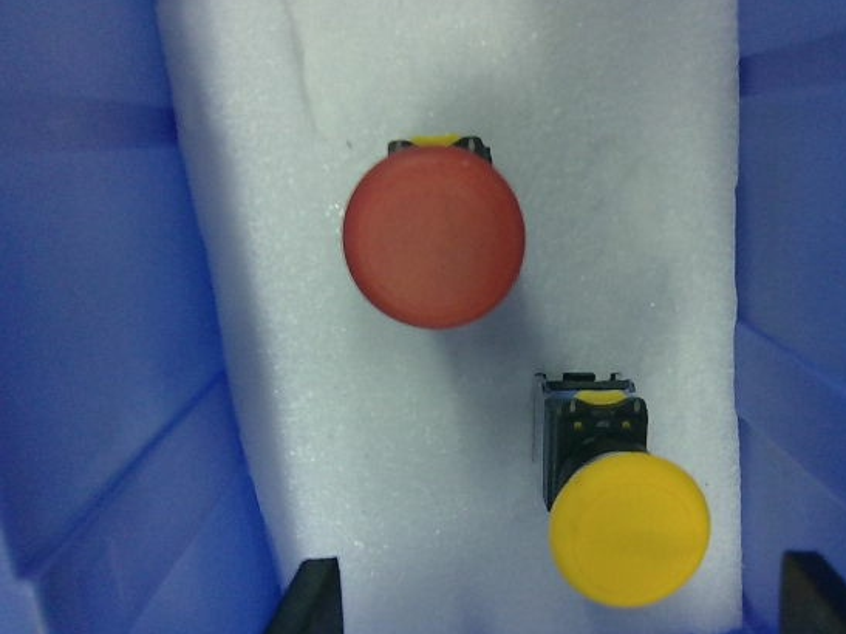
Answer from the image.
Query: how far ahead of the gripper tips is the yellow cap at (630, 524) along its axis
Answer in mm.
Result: That'd be 7 mm.
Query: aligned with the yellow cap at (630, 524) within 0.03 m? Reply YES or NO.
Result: YES
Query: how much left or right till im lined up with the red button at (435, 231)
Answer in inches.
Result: It's 1.0 in to the left.
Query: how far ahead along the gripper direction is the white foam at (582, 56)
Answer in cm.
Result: 7.0 cm more.
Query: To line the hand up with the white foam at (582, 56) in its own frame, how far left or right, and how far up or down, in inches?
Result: Move 0.5 in to the right and 5.0 in up.
